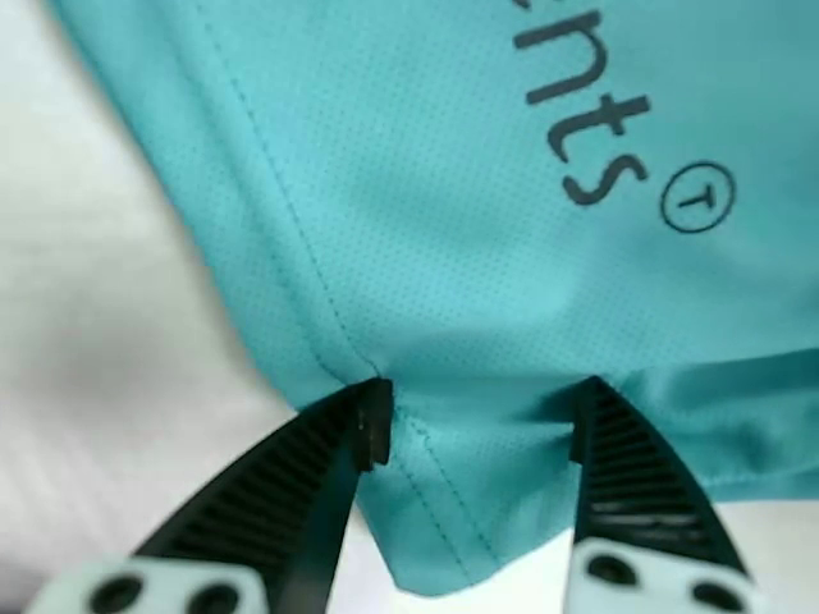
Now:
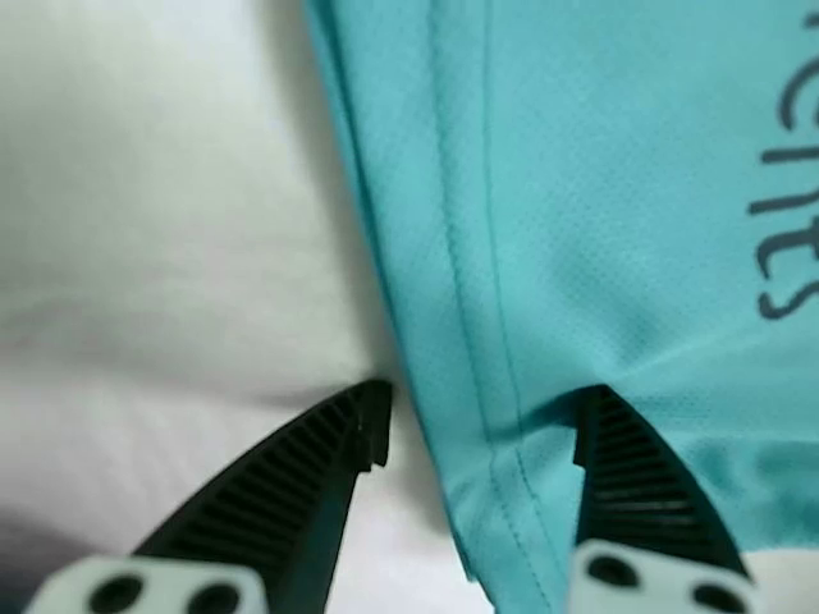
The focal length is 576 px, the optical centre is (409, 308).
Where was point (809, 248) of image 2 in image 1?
[605, 126]
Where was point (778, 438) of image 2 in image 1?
[683, 362]
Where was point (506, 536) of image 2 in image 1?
[420, 509]
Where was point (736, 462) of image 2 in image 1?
[647, 397]
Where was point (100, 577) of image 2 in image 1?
on the gripper
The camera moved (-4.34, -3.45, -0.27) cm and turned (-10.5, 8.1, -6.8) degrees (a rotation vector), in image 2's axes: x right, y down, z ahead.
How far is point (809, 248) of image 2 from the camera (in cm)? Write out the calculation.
Match in image 1: (605, 126)
Lens distortion: small
With the camera's turn undone = (605, 126) rotated by (10.5, -8.1, 6.8) degrees = (555, 33)
Shift in x = 555 - 809 = -254 px
Pixels from centre = 555 - 409 = 146 px
Depth = (focal length * move right - pixels from centre * move ahead) / shift = (576 * (-4.34) - 146 * (-0.27)) / (-254) = (-2499.84 - (-39.42)) / (-254) = -2460.42 / (-254) = 9.7 cm
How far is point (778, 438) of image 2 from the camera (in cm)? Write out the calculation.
Match in image 1: (683, 362)
Lens distortion: small
With the camera's turn undone = (683, 362) rotated by (10.5, -8.1, 6.8) degrees = (586, 282)
Shift in x = 586 - 778 = -192 px
Pixels from centre = 586 - 409 = 177 px
Depth = (focal length * move right - pixels from centre * move ahead) / shift = (576 * (-4.34) - 177 * (-0.27)) / (-192) = (-2499.84 - (-47.79)) / (-192) = -2452.05 / (-192) = 12.8 cm
